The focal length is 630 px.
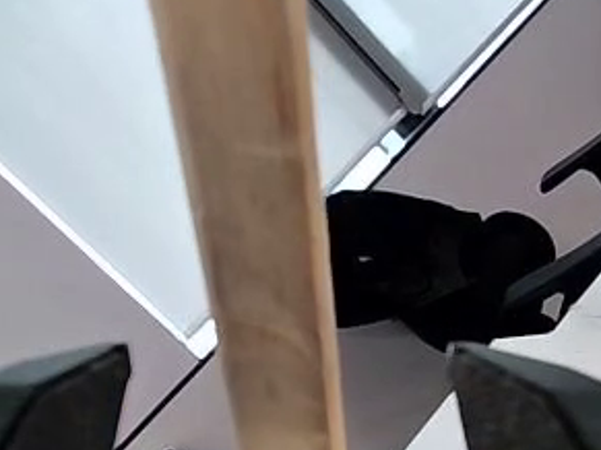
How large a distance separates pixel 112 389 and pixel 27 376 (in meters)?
0.015

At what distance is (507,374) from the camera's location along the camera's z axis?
79 mm

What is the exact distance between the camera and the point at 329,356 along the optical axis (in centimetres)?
10.0

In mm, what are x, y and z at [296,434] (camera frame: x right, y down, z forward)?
(-1, 36, 103)

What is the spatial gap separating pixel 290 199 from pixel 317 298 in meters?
0.016

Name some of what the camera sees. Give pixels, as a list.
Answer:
- windows [15, 46]

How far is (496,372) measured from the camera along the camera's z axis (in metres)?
0.081

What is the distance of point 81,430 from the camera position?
0.254ft

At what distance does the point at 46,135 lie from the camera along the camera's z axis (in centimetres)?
187.2

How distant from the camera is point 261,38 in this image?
87 mm

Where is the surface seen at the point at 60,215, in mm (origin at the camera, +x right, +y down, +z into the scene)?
(-697, -26, 1830)

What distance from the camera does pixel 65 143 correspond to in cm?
188.1

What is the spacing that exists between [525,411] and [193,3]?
0.217ft

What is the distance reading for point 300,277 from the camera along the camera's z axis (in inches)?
3.69
